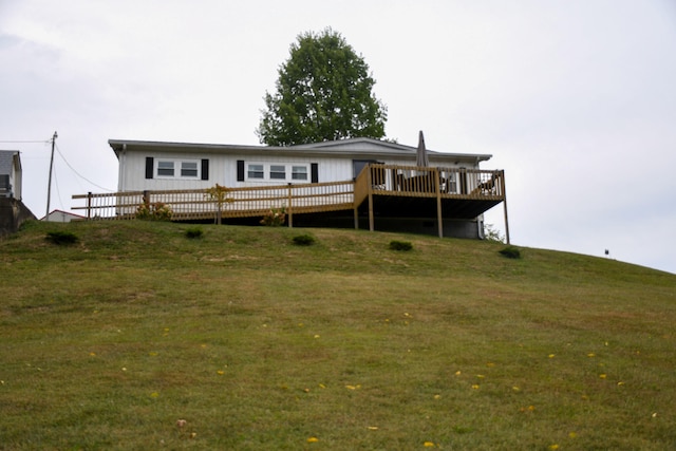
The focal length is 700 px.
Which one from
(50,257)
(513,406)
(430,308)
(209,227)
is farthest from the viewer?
(209,227)

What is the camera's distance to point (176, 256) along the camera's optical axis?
682 inches

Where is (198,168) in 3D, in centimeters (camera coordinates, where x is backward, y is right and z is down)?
(-2552, -513, -209)

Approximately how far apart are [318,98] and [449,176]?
62.9 feet

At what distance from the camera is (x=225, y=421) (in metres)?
6.27

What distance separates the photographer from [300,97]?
135ft

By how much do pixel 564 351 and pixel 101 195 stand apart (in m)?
17.8

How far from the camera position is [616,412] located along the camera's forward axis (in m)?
6.79

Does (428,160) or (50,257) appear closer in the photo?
(50,257)

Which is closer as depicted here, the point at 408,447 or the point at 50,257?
the point at 408,447

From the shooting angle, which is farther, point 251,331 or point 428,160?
point 428,160

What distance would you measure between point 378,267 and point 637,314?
6572mm

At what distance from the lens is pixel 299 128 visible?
39.9 metres

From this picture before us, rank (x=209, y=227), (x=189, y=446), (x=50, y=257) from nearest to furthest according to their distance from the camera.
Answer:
(x=189, y=446)
(x=50, y=257)
(x=209, y=227)

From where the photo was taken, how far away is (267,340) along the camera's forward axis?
949 cm

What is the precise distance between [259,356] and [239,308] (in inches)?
133

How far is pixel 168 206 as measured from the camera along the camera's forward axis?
74.4 feet

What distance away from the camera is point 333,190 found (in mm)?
25547

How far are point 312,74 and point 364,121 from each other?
4.69 m

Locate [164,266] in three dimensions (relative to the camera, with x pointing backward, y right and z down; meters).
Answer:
(-16.22, -4.05, 0.96)

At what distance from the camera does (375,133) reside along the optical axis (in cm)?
4059

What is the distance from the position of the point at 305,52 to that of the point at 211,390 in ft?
124

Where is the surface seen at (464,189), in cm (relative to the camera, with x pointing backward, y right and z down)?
(-2481, 450, -128)
